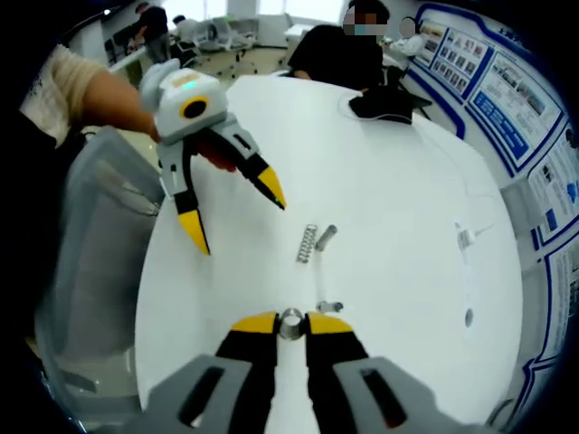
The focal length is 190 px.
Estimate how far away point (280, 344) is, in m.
0.197
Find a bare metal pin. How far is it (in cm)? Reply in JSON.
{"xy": [332, 230], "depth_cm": 20.6}
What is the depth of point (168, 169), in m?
0.159
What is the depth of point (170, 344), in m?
0.173
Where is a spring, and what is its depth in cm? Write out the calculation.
Location: (308, 240)
Edge pixels: (302, 262), (313, 225)
Span in the image = sqrt((313 - 302)^2 + (262 - 225)^2) = 39 px
Actual span: about 5.2 cm
Distance = focal length * actual span / span in the image = 190 * 5.2 / 39 = 25.3 cm
